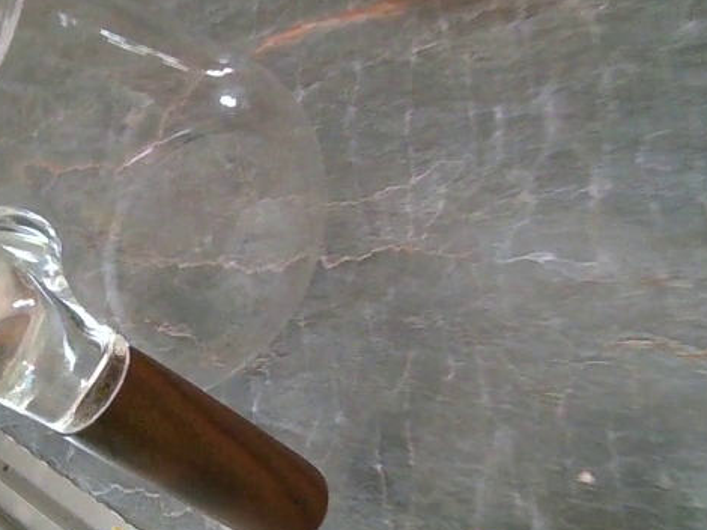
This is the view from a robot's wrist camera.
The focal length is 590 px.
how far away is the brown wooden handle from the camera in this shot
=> about 11.2 centimeters
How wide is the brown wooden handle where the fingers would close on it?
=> about 2.0 centimeters
